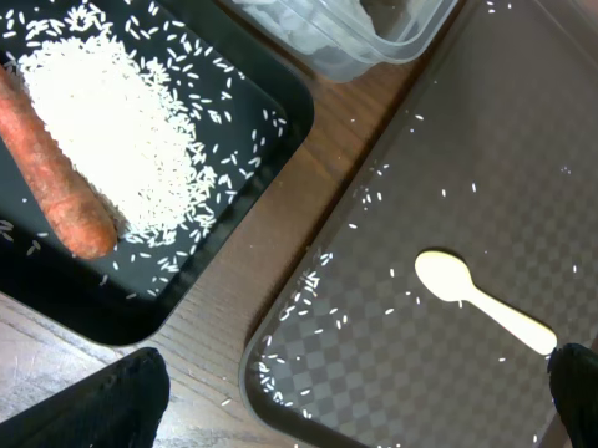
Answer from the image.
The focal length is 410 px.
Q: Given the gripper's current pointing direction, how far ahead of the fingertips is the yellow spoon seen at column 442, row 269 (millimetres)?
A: 202 millimetres forward.
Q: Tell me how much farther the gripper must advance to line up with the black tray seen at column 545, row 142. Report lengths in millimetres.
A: The black tray seen at column 545, row 142 is 274 millimetres ahead.
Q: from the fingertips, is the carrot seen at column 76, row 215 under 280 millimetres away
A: yes
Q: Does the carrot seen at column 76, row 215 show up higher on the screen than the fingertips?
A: Yes.
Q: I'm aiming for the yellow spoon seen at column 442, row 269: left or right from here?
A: Right, I think.
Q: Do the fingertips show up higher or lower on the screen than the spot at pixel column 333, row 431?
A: In the image, the fingertips appear higher than the spot at pixel column 333, row 431.
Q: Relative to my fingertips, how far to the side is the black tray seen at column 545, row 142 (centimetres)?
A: Maybe 16.4 centimetres right.
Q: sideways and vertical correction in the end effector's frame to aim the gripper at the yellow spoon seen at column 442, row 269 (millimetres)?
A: It's 69 millimetres right and 101 millimetres down in the gripper's frame.
